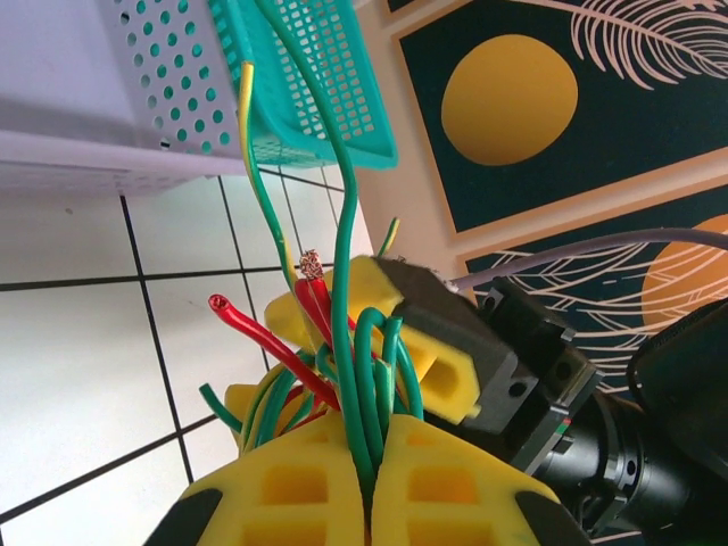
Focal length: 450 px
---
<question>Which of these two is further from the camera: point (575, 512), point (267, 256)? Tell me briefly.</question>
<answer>Looks like point (267, 256).</answer>
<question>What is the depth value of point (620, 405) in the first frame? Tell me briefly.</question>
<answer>0.185 metres from the camera.</answer>
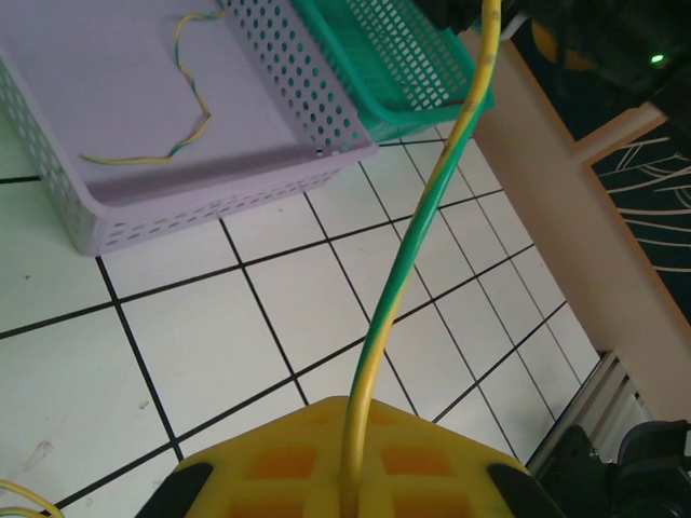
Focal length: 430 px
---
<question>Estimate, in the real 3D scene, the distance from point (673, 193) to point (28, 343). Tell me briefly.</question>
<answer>Best guess: 0.739 metres.</answer>
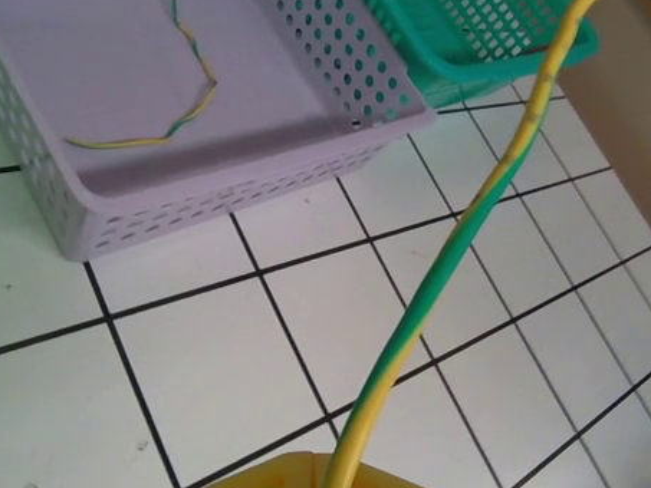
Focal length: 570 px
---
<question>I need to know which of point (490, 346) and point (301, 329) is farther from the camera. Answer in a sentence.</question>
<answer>That's point (490, 346).</answer>
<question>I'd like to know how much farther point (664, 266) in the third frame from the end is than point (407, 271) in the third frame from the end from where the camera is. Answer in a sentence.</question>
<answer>My estimate is 0.398 metres.</answer>
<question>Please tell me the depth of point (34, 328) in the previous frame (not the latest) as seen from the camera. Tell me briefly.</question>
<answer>Estimated at 0.253 metres.</answer>
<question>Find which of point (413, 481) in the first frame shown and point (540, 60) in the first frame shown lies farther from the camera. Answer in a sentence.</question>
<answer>Point (540, 60) in the first frame shown is further away.</answer>
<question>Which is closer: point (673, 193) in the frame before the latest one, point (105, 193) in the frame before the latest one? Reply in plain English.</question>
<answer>Looks like point (105, 193) in the frame before the latest one.</answer>
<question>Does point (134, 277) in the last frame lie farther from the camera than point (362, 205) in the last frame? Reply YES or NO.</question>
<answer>NO.</answer>
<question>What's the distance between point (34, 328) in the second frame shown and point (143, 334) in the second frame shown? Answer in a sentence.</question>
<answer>I'd say 0.061 metres.</answer>
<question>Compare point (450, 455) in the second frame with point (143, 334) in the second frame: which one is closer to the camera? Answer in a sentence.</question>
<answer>Point (450, 455) in the second frame is closer.</answer>
